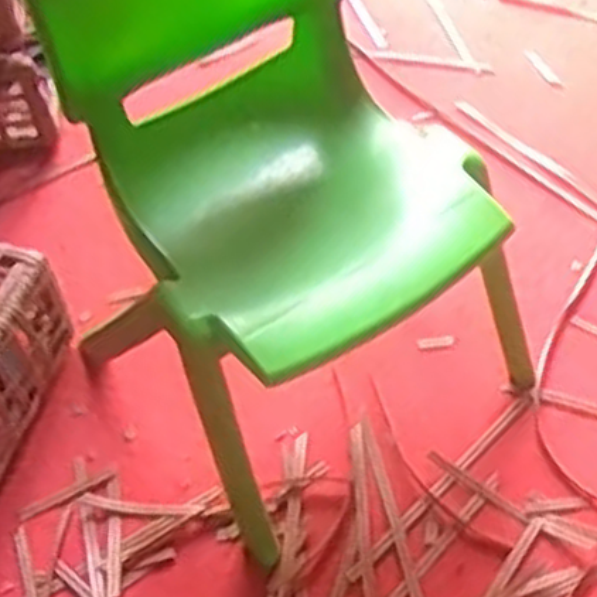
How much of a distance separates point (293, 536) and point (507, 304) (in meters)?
0.297

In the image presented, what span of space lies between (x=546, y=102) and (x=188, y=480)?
660 millimetres

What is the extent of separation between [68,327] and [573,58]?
737 millimetres

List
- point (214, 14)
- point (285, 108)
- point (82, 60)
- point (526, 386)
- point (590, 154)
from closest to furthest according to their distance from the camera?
point (82, 60) < point (214, 14) < point (285, 108) < point (526, 386) < point (590, 154)

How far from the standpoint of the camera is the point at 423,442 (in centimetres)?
104.1

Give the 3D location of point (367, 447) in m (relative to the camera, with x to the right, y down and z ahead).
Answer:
(0.067, 0.146, 1.040)

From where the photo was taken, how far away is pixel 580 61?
1364mm

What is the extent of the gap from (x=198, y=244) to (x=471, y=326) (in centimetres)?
36.3

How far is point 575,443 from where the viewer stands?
102.6 centimetres

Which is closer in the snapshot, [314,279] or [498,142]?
[314,279]

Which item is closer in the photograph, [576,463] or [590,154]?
[576,463]

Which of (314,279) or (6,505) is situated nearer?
(314,279)

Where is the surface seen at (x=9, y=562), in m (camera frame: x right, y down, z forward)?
(-0.260, 0.238, 0.980)

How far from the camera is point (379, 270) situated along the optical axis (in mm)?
912

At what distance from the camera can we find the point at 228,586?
0.965m

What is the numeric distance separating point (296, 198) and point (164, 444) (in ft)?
0.925

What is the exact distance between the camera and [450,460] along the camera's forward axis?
1027mm

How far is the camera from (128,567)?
38.46 inches

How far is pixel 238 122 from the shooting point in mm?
945

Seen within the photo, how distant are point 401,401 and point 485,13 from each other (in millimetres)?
593

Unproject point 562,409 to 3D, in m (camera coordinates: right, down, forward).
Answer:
(0.263, 0.111, 1.051)

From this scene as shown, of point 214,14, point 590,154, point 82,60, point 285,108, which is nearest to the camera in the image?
point 82,60

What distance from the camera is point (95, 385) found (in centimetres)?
107.1
